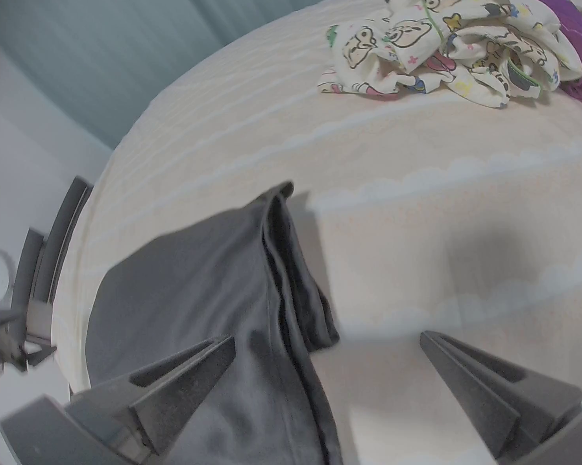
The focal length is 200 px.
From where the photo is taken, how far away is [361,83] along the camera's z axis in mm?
146

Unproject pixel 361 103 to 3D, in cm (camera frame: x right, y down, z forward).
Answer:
(5.9, -11.4, 15.5)

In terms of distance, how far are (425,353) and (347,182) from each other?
0.356ft

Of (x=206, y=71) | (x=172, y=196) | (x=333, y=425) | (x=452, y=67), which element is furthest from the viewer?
(x=206, y=71)

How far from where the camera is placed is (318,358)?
0.10 m

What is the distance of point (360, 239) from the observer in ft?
0.36

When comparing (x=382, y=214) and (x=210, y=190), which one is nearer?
(x=382, y=214)

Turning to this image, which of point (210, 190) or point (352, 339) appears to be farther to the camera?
point (210, 190)

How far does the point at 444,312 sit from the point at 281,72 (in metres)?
0.35

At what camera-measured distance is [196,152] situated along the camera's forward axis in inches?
10.30

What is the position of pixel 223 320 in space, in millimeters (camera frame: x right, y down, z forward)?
(-42, 52, 117)

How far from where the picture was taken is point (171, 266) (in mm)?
167

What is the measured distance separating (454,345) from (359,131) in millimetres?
151

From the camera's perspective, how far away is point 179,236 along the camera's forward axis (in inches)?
7.25

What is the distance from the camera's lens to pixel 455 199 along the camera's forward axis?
0.09 metres

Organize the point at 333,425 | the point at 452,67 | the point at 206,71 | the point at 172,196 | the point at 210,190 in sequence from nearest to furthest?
1. the point at 333,425
2. the point at 452,67
3. the point at 210,190
4. the point at 172,196
5. the point at 206,71

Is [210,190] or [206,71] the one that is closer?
[210,190]

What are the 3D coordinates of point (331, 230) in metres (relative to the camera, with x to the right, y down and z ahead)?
(0.024, -0.001, 0.120)

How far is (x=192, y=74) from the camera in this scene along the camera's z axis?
2.379ft

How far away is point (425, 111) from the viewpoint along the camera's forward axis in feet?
0.40

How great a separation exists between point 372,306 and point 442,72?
0.623 feet

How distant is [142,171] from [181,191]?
0.23m

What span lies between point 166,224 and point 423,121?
26.7cm
